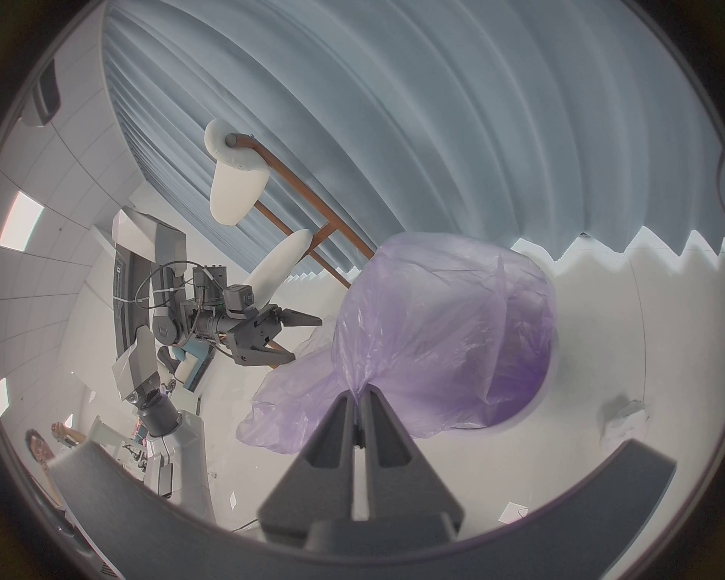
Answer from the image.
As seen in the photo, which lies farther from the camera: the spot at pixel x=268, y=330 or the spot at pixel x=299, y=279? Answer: The spot at pixel x=299, y=279 is farther.
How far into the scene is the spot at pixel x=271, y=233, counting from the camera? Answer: The camera is 124.7 centimetres from the spot at pixel x=271, y=233.
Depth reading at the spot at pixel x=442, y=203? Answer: 53.6 centimetres, roughly.
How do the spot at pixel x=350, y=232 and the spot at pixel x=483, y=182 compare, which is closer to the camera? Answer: The spot at pixel x=483, y=182 is closer.
